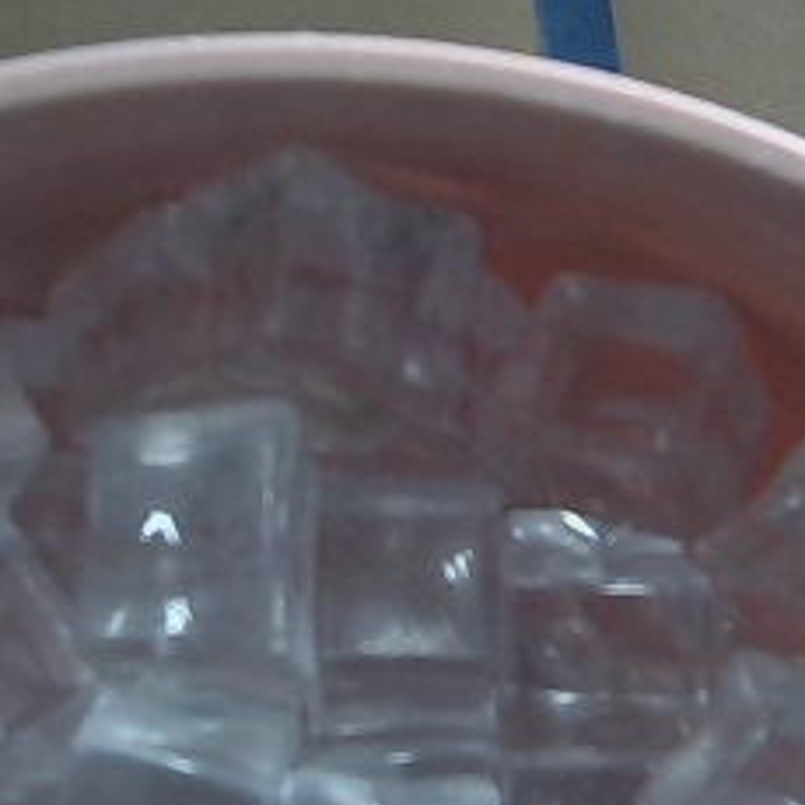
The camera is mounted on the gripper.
With the gripper opened to 10 mm, will the ice located at (624,411) fit between the fingers?
A: No
B: Yes
A
Tell me the distance from the viewpoint to the ice located at (624,411).
A: 353 mm
B: 174 mm
B
